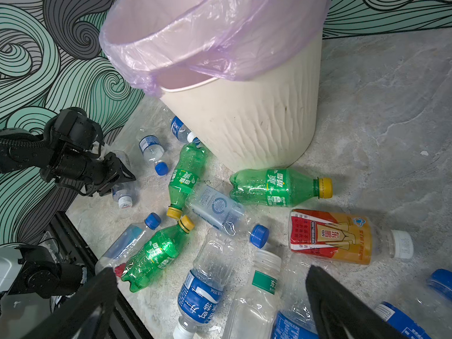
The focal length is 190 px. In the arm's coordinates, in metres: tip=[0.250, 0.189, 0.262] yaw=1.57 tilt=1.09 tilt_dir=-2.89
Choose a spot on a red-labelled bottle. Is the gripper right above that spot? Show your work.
Red-labelled bottle: pixel (334, 236)
Spot straight below the gripper: (281, 290)
Offset right in the image ≈ 0.084 m
Offset up in the image ≈ 0.052 m
Image right, in the arm's axes = (cos(yaw), sin(yaw)) = (cos(1.57), sin(1.57)) = (0.001, 1.000)
Image up, in the arm's axes = (-sin(yaw), cos(yaw)) = (-1.000, 0.001)
Move = offset right * image right + offset up * image up = 0.084 * (0.001, 1.000) + 0.052 * (-1.000, 0.001) = (-0.052, 0.084) m
Goal = tip + move = (0.250, 0.189) + (-0.052, 0.084) = (0.198, 0.273) m
Length of the move = sqrt((-0.052)^2 + 0.084^2) = 0.099 m
Lined up (within 0.02 m)? 0.099 >= 0.02, so no
